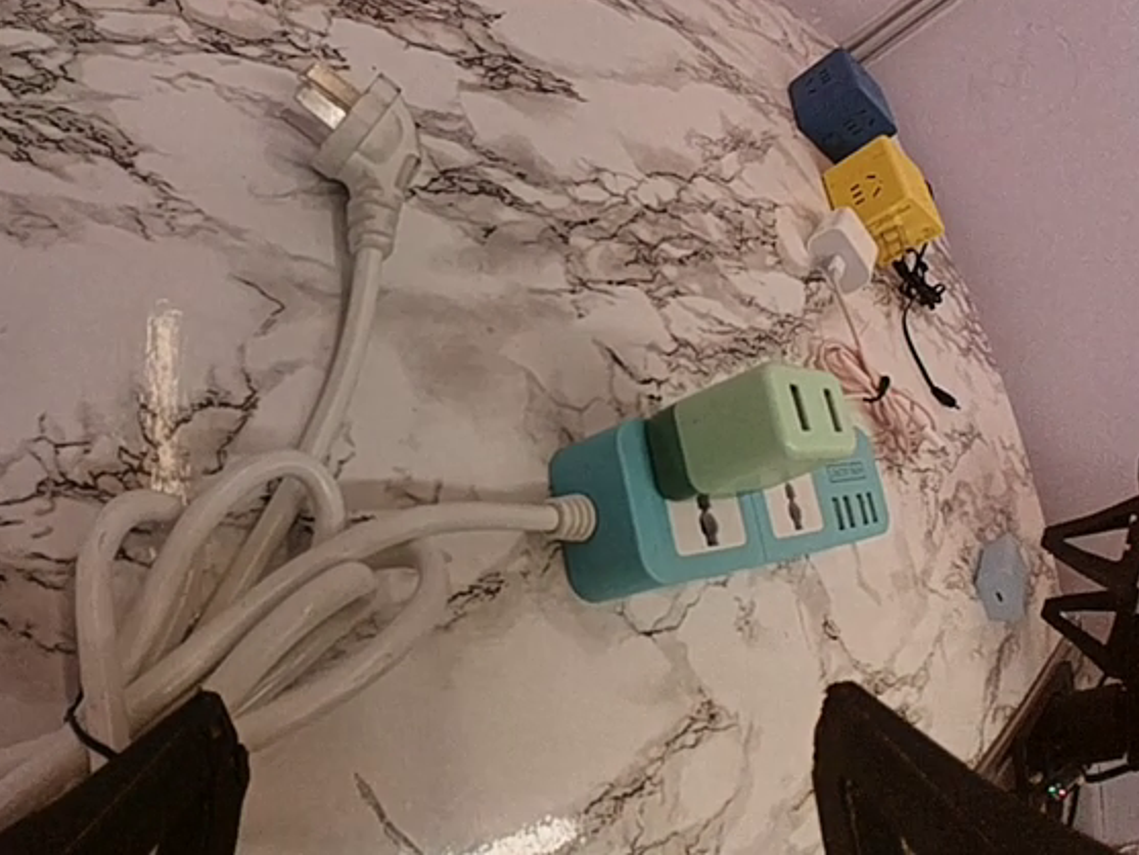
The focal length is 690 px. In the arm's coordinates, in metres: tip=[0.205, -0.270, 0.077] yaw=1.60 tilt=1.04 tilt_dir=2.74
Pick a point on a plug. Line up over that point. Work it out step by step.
Plug: pixel (365, 129)
Spot straight below the gripper: (351, 719)
Offset right in the picture ≈ -0.023 m, after correcting for the viewing angle (in raw pixels, the point is right of the landing spot)
Offset up in the picture ≈ 0.149 m
Picture right, in the arm's axes = (cos(yaw), sin(yaw)) = (cos(1.60), sin(1.60)) = (-0.029, 1.000)
Picture up, in the arm's axes = (-sin(yaw), cos(yaw)) = (-1.000, -0.029)
Move = offset right × picture right + offset up × picture up = -0.023 × (-0.029, 1.000) + 0.149 × (-1.000, -0.029) = (-0.148, -0.027) m
Goal = tip + move = (0.205, -0.270) + (-0.148, -0.027) = (0.057, -0.297) m
Length of the move = √((-0.148)² + (-0.027)²) = 0.150 m
Lined up already (within 0.02 m)? 0.150 ≥ 0.02, so no
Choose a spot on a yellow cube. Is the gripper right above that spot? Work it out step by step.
Yellow cube: pixel (878, 181)
Spot straight below the gripper: (351, 719)
Offset right in the picture ≈ 0.313 m
Offset up in the picture ≈ 0.307 m
Picture right, in the arm's axes = (cos(yaw), sin(yaw)) = (cos(1.60), sin(1.60)) = (-0.029, 1.000)
Picture up, in the arm's axes = (-sin(yaw), cos(yaw)) = (-1.000, -0.029)
Move = offset right × picture right + offset up × picture up = 0.313 × (-0.029, 1.000) + 0.307 × (-1.000, -0.029) = (-0.316, 0.304) m
Goal = tip + move = (0.205, -0.270) + (-0.316, 0.304) = (-0.111, 0.034) m
Length of the move = √((-0.316)² + 0.304²) = 0.438 m
Lined up (within 0.02 m)? 0.438 ≥ 0.02, so no
